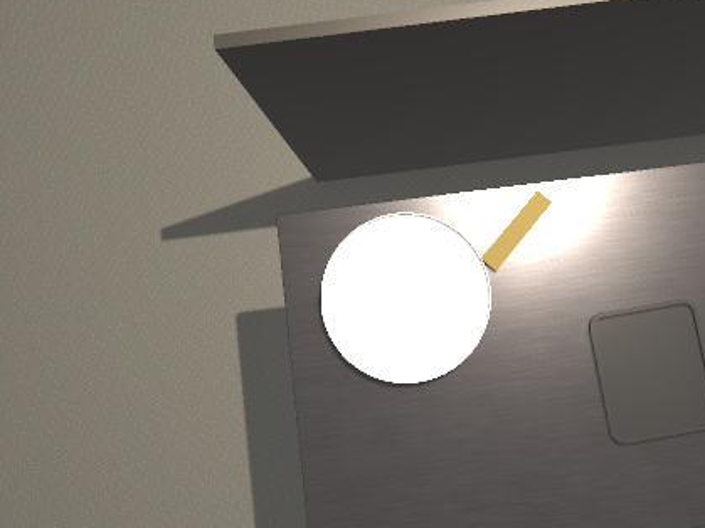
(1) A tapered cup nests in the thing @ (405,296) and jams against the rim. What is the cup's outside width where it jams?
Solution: 27 centimetres.
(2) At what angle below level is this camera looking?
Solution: 82 degrees.
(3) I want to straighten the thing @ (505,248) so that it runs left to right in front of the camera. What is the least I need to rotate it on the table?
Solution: 50 degrees.
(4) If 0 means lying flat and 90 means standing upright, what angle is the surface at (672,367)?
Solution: 0 degrees.
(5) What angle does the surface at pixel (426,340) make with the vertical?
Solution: 90 degrees.
